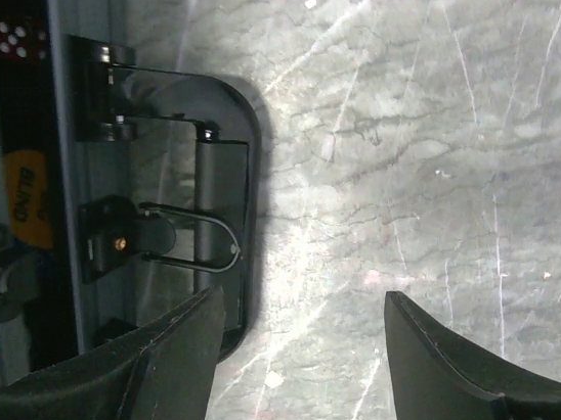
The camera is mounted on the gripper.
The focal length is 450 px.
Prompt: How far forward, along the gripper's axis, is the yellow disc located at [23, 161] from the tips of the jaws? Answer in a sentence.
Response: For the fingertips to be even with the yellow disc located at [23, 161], the arm must advance 79 mm.

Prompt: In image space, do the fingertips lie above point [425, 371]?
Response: Yes.

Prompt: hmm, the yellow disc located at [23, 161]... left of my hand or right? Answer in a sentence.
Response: To center on the yellow disc located at [23, 161], the arm must translate left.

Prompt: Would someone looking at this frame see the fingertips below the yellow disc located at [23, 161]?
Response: Yes.

